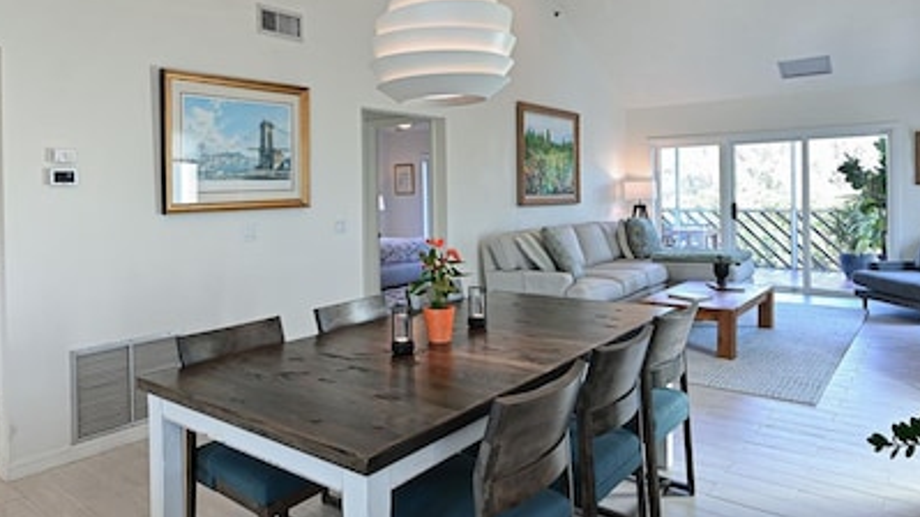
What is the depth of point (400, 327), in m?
2.40
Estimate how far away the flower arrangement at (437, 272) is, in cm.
252.3
